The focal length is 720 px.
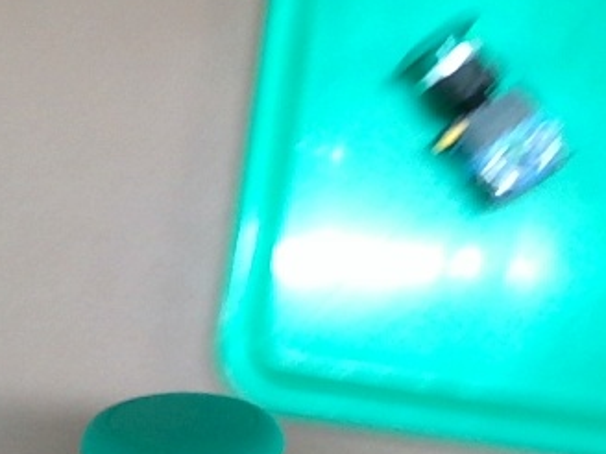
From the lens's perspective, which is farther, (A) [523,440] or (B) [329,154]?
(B) [329,154]

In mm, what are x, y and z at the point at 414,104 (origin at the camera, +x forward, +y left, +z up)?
(339, -51, 56)

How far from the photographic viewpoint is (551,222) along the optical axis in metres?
0.335

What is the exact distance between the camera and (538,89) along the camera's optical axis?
0.345 metres

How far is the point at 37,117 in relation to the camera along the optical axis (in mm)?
325

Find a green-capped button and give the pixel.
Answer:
[181,440]

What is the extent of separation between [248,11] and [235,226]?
108mm

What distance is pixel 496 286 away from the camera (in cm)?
32.8

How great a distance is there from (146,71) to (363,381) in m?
0.172

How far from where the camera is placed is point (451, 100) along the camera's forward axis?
0.315 metres

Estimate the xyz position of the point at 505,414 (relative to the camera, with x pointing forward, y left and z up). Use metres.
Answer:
(0.306, -0.086, -0.080)

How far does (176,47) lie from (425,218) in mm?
140

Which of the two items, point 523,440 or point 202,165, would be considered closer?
point 523,440

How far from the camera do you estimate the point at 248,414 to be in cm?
14.2

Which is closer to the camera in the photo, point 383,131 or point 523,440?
point 523,440

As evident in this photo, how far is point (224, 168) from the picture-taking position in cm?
32.7

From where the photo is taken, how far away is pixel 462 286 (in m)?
0.327

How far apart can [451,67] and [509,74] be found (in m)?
0.048
